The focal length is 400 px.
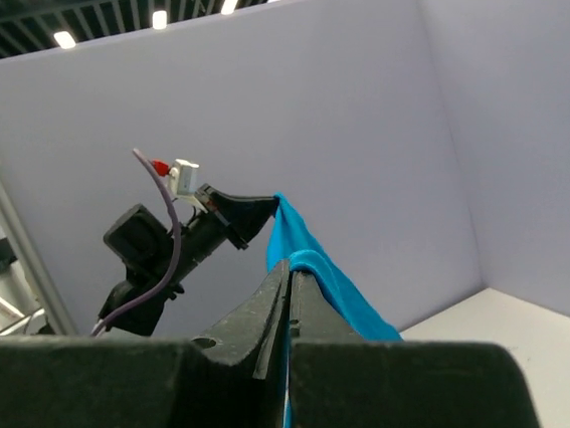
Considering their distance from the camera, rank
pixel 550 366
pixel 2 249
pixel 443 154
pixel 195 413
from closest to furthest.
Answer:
pixel 195 413 < pixel 550 366 < pixel 2 249 < pixel 443 154

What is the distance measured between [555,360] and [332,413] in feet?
3.141

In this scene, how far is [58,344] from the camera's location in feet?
0.115

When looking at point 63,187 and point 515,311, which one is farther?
point 515,311

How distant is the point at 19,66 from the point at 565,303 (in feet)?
4.110

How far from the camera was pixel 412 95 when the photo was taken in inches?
39.79

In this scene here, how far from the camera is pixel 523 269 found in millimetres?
964

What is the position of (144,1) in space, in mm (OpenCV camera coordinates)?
(-1213, -1837, 3483)

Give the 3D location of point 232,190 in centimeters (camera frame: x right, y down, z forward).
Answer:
(-11.7, -5.3, 90.1)

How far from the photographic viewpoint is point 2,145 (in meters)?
0.767

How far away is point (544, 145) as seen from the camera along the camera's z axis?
2.593ft

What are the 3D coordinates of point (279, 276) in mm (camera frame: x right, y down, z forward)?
(-1, 20, 125)

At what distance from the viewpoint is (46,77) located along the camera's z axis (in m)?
0.779

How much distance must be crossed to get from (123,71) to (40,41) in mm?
3485

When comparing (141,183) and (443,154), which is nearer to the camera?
(141,183)

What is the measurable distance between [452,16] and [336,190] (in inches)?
19.27

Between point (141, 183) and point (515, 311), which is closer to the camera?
point (141, 183)

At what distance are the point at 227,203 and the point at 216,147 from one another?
340 millimetres

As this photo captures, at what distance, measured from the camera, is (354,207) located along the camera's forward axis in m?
0.991

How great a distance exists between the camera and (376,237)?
1.017 metres

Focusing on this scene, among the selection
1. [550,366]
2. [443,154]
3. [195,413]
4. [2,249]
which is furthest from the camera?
[443,154]

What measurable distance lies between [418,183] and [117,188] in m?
0.734

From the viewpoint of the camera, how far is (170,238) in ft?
1.834
